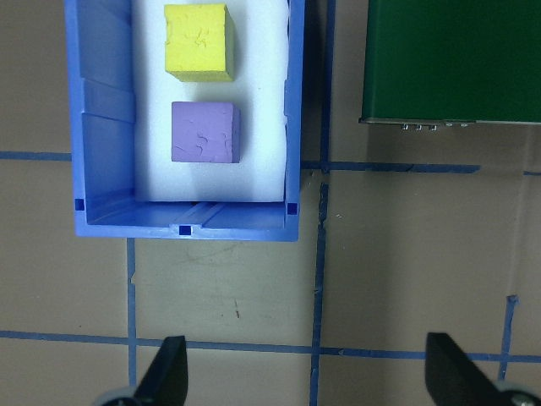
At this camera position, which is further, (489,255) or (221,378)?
(221,378)

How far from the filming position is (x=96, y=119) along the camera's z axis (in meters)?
0.367

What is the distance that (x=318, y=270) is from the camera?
493mm

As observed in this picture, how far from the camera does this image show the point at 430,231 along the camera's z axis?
47.9 centimetres

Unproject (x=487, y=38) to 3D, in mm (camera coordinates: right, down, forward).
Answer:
(207, -160, 378)

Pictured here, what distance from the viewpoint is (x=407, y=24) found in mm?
379

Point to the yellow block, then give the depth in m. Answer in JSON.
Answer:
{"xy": [198, 41], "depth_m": 0.372}

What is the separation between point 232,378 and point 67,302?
24.2 cm

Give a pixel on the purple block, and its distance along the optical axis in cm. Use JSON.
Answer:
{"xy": [204, 133], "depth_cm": 38.3}

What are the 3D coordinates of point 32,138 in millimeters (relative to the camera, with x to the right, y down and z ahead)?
(-303, -82, 489)

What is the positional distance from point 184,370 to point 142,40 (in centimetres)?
39.3

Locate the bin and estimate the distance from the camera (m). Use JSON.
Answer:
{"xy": [96, 109], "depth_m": 0.364}

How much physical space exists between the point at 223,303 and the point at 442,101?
348 mm

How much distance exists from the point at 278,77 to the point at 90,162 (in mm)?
213

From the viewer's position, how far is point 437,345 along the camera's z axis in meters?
0.130

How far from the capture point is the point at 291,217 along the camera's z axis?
34.6 centimetres

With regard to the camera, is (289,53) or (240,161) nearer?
(289,53)

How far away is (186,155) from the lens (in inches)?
15.16

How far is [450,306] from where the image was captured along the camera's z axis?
0.491 m

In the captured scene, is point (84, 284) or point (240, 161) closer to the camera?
point (240, 161)
